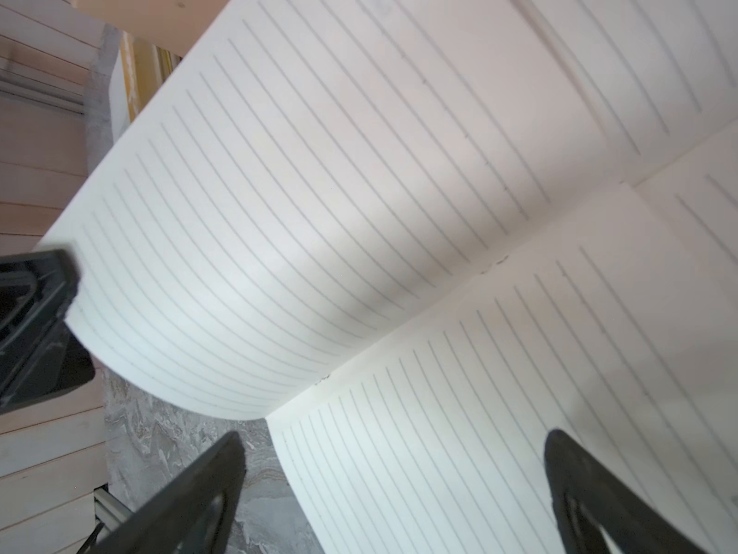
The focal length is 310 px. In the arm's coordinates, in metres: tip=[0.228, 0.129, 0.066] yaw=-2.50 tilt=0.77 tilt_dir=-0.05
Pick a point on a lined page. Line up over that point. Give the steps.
Lined page: pixel (597, 341)
Going straight down, the gripper lands at: (464, 401)
Error right in the picture ≈ 0.047 m
Error up in the picture ≈ 0.027 m
Picture right, in the arm's axes = (cos(yaw), sin(yaw)) = (cos(-2.50), sin(-2.50)) = (-0.801, -0.598)
Picture up, in the arm's axes = (-sin(yaw), cos(yaw)) = (0.598, -0.801)
Move = error right × picture right + error up × picture up = 0.047 × (-0.801, -0.598) + 0.027 × (0.598, -0.801) = (-0.022, -0.050) m
Goal = tip + move = (0.228, 0.129) + (-0.022, -0.050) = (0.206, 0.079) m
Distance to move = √((-0.022)² + (-0.050)²) = 0.055 m
Lined up already (within 0.02 m)? 0.055 ≥ 0.02, so no
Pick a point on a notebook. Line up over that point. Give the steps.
Notebook: pixel (434, 229)
Going straight down, the gripper lands at: (464, 401)
Error right in the picture ≈ 0.004 m
Error up in the picture ≈ 0.064 m
Picture right, in the arm's axes = (cos(yaw), sin(yaw)) = (cos(-2.50), sin(-2.50)) = (-0.801, -0.598)
Picture up, in the arm's axes = (-sin(yaw), cos(yaw)) = (0.598, -0.801)
Move = error right × picture right + error up × picture up = 0.004 × (-0.801, -0.598) + 0.064 × (0.598, -0.801) = (0.035, -0.054) m
Goal = tip + move = (0.228, 0.129) + (0.035, -0.054) = (0.263, 0.075) m
Distance to move = √(0.035² + (-0.054)²) = 0.064 m
Lined up already (within 0.02 m)? 0.064 ≥ 0.02, so no
